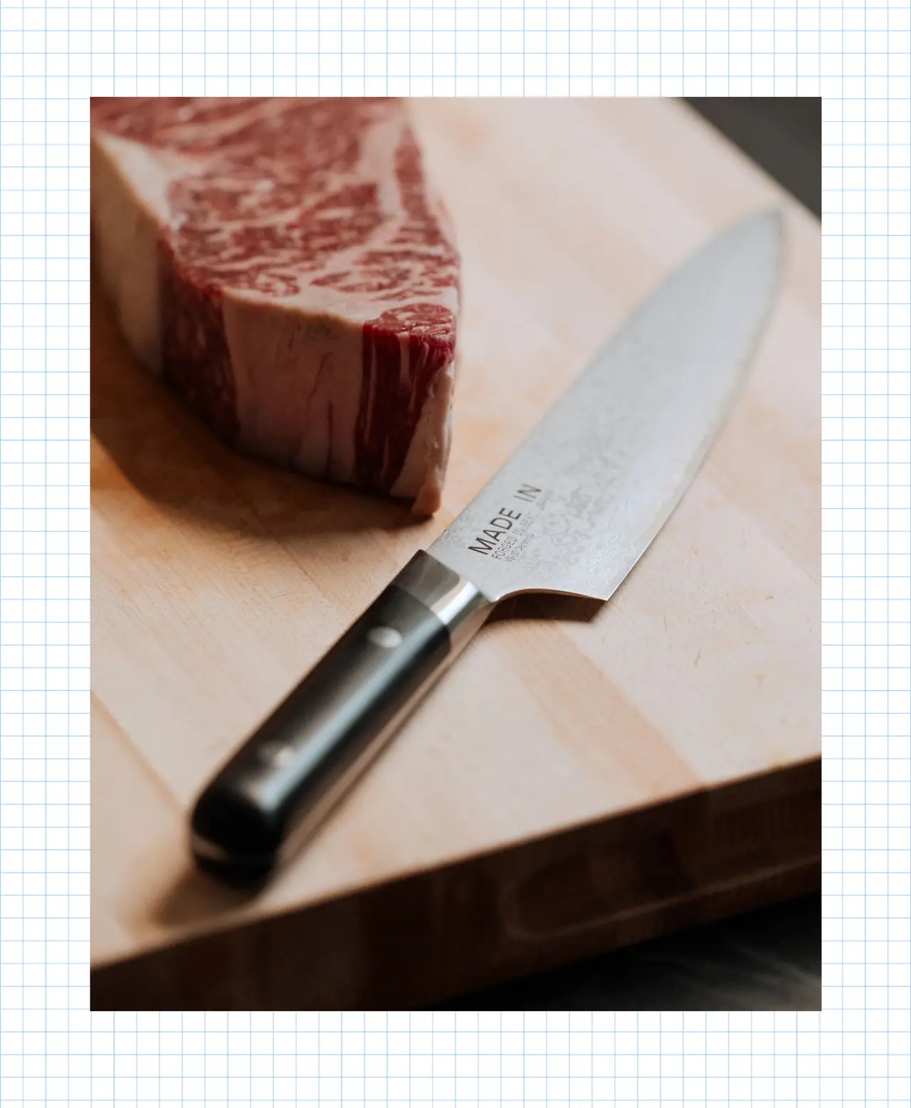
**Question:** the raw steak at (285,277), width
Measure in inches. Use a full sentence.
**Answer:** From the image, the width of the raw steak at (285,277) is estimated at 3.9 inches.

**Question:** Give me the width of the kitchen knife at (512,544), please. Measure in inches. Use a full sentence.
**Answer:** The estimated width of the kitchen knife at (512,544) is 1.8 inches.

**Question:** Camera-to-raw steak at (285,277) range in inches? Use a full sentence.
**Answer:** The camera is separated from the raw steak at (285,277) by 21.0 inches.

